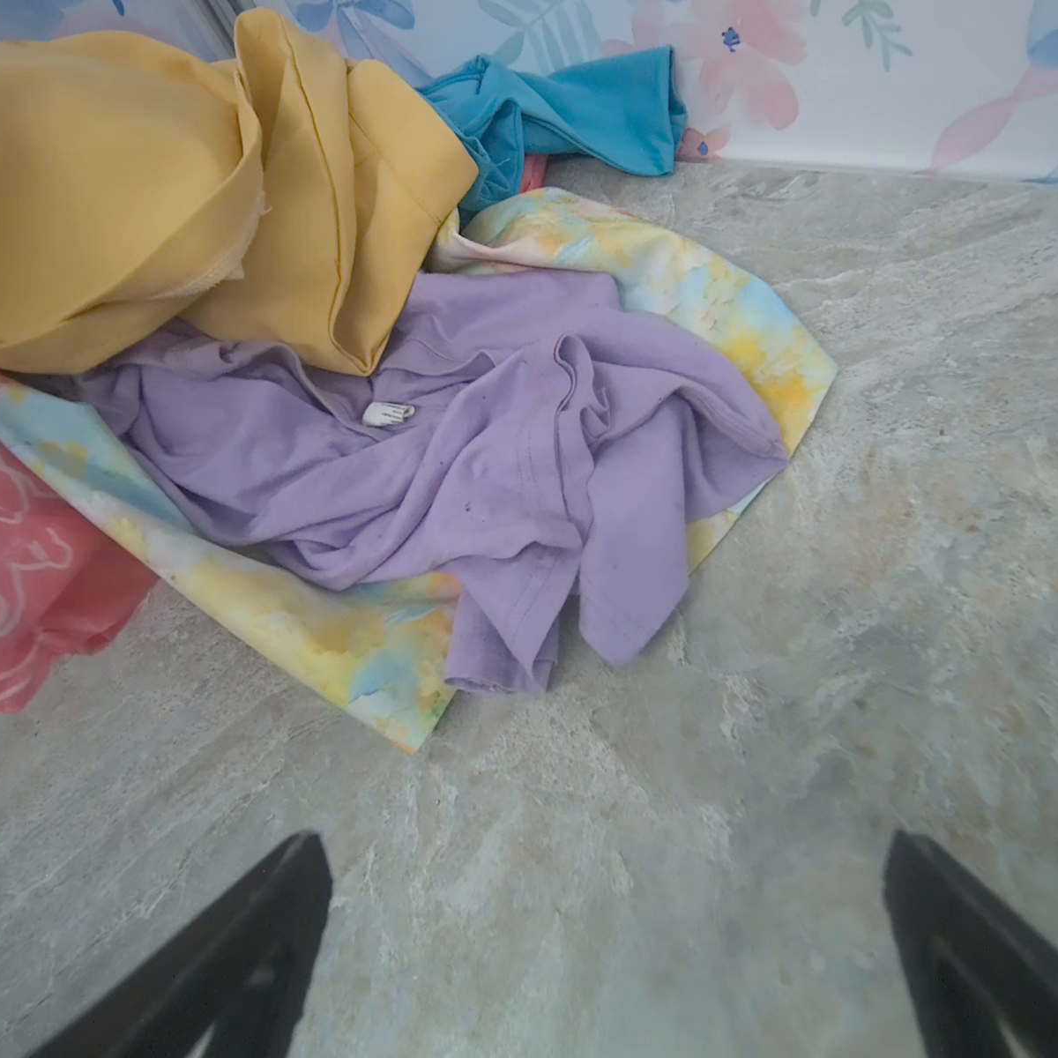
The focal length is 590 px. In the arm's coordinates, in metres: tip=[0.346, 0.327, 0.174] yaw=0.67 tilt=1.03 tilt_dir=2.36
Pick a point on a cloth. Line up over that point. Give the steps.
Cloth: at (101, 174)
Spot straight below the gripper: (687, 897)
Gap right in the image ≈ -0.243 m
Gap up in the image ≈ 0.281 m
Image right, in the arm's axes = (cos(yaw), sin(yaw)) = (cos(0.67), sin(0.67)) = (0.784, 0.621)
Image up, in the arm's axes = (-sin(yaw), cos(yaw)) = (-0.621, 0.784)
Move = gap right × image right + gap up × image up = -0.243 × (0.784, 0.621) + 0.281 × (-0.621, 0.784) = (-0.365, 0.069) m
New position = tip + move = (0.346, 0.327) + (-0.365, 0.069) = (-0.019, 0.396) m
Distance to move = √((-0.365)² + 0.069²) = 0.371 m
Already lined up (within 0.02 m)? 0.371 ≥ 0.02, so no
